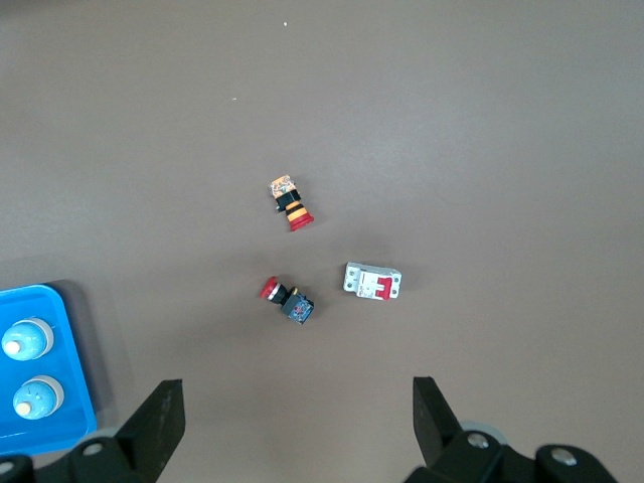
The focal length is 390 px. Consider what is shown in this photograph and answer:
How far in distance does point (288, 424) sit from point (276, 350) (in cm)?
12.6

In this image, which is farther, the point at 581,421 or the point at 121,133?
the point at 581,421

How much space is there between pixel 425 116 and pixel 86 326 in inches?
24.24

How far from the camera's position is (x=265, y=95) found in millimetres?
565

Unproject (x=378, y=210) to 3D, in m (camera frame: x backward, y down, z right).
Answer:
(-0.584, -0.048, 0.082)

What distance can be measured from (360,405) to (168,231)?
1.334ft

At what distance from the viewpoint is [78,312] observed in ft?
2.002

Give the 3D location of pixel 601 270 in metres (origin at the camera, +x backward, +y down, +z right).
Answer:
(-0.590, 0.041, 0.424)

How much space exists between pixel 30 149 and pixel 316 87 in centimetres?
43.9

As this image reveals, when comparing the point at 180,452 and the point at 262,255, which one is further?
the point at 180,452

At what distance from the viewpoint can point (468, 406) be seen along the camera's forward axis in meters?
0.621

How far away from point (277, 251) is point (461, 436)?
0.500 m

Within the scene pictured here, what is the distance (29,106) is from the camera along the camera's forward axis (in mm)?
572

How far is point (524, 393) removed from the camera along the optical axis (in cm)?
61.7

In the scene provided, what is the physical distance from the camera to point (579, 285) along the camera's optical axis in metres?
0.593

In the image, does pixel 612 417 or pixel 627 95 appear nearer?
pixel 627 95

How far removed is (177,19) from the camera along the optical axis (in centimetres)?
55.4

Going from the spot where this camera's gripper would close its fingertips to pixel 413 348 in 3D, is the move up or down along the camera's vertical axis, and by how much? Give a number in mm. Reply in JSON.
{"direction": "down", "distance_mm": 106}

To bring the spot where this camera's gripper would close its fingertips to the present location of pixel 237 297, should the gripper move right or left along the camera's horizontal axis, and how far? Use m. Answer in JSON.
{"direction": "left", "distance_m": 0.123}

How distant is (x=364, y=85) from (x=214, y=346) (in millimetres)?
459

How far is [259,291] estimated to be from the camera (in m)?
0.602

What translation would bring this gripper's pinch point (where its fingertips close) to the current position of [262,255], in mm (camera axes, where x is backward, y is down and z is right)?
(-431, -41, -84)

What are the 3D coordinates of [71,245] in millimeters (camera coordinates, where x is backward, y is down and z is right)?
(-597, 3, -390)

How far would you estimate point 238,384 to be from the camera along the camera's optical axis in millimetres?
622

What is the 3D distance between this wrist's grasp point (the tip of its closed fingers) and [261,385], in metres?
0.496
